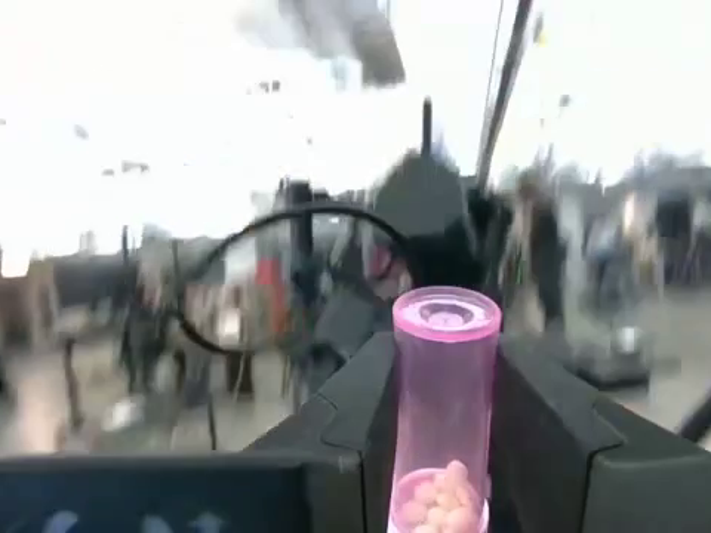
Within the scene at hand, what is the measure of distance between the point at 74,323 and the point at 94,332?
0.532 feet

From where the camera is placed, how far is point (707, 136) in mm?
3235

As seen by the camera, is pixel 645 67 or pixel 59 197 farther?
pixel 59 197

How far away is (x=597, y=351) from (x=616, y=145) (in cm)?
295.6

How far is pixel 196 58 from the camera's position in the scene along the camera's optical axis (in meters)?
3.548

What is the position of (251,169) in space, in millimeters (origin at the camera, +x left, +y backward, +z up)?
(761, -3640, 716)

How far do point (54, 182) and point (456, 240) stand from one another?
4.157 metres

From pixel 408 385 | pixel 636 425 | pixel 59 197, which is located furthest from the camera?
pixel 59 197

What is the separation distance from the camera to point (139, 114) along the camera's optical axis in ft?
11.878

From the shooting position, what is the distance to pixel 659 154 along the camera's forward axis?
3325 millimetres

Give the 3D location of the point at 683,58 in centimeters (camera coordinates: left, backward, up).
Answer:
(-230.4, -314.8, 146.6)

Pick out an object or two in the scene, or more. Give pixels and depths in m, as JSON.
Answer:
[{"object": "bottle", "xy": [440, 407], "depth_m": 0.100}]

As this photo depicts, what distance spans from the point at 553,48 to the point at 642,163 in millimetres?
1069

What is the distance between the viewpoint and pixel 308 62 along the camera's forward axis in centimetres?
352.9

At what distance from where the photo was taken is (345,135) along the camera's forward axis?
11.588 feet

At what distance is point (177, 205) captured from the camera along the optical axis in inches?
146.41

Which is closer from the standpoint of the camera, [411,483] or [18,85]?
[411,483]

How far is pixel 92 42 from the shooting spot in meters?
3.492
